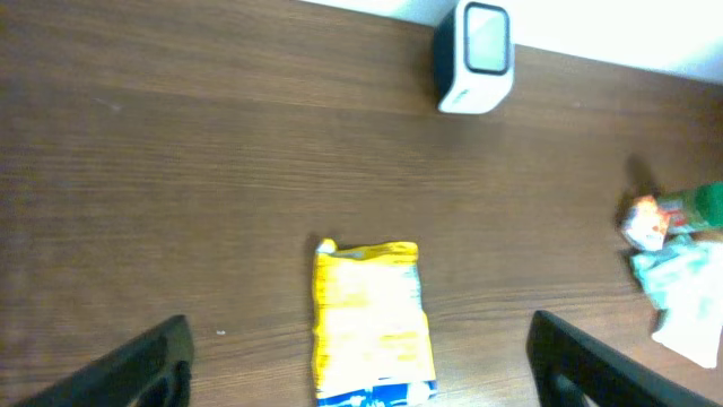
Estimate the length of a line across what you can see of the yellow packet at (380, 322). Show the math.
True size ≈ 12.0 cm
Edge pixels: (316, 322), (426, 322)
Size in pixels = 426 − 316 = 110 px
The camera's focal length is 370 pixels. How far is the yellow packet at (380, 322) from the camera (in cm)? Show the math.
Distance from the camera = focal length × true size ÷ size in pixels = 370 × 12.0 ÷ 110 = 40.4 cm
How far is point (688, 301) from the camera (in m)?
0.55
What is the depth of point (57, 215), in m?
0.32
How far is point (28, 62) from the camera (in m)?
0.34
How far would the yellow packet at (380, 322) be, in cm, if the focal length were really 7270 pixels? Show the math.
Distance from the camera = focal length × true size ÷ size in pixels = 7270 × 12.0 ÷ 110 = 793.1 cm
